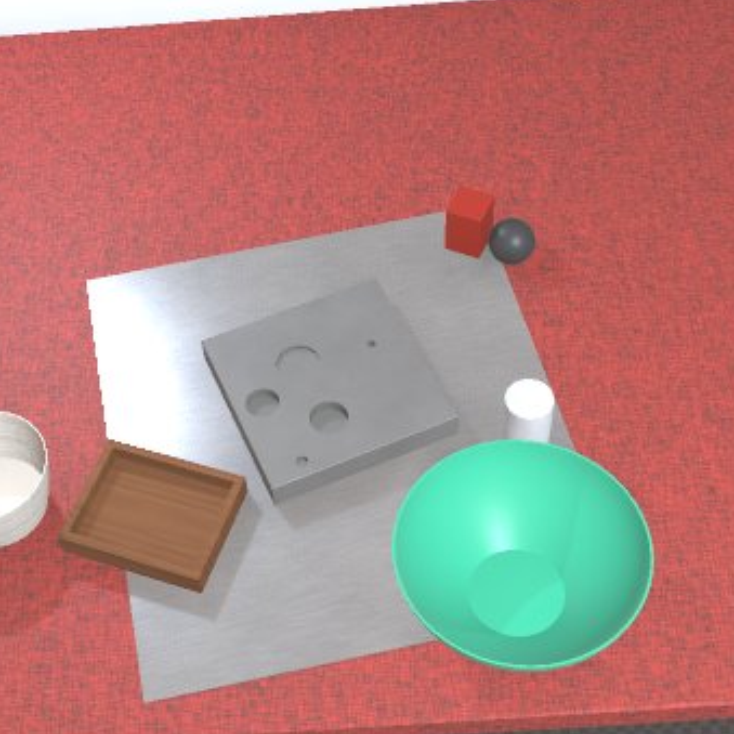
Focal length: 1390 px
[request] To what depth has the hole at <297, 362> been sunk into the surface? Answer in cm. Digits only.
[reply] 0.4
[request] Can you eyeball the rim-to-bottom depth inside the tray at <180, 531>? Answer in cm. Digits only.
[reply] 1.5
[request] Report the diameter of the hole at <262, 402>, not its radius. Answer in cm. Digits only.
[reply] 2.9
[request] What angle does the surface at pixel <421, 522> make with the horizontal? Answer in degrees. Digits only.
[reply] 56
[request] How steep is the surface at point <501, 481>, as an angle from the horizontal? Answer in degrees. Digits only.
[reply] 52
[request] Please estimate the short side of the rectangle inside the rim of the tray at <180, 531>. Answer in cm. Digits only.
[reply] 8.4
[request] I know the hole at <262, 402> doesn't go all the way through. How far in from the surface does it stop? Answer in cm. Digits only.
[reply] 1.1
